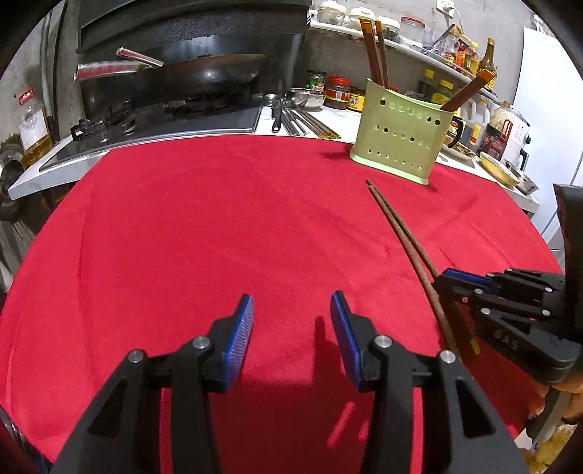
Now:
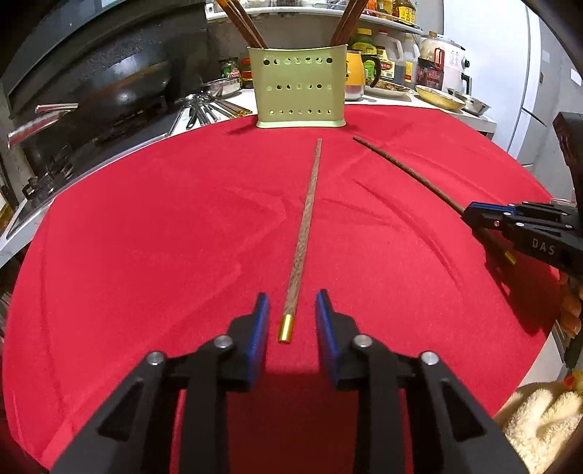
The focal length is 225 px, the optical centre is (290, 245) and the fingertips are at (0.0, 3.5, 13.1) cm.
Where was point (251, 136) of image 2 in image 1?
[344, 165]
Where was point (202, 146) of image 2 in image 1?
[292, 158]
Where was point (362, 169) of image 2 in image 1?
[443, 235]
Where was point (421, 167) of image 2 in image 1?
[481, 243]
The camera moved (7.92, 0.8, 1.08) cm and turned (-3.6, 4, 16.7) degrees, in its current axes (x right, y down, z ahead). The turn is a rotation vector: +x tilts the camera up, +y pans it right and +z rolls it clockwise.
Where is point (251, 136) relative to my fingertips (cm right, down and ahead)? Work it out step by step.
Match in image 1: (344, 165)
Lens distortion: too large to triangulate
Depth by eye ~ 29.3 cm
Right of the camera ~ -5.7 cm
Down from the camera ~ -15.8 cm
From the fingertips = (right, down, depth) - fingertips = (-5.7, -15.8, 29.3) - (0.0, 3.5, 13.1) = (-5.7, -19.3, 16.2) cm
Between the fingers? no
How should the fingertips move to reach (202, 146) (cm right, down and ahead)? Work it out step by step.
Match in image 1: (292, 158)
Lens distortion: too large to triangulate
Depth by eye ~ 28.5 cm
Right of the camera ~ -12.9 cm
Down from the camera ~ -14.3 cm
From the fingertips = (right, down, depth) - fingertips = (-12.9, -14.3, 28.5) - (0.0, 3.5, 13.1) = (-12.9, -17.8, 15.4) cm
Between the fingers? no
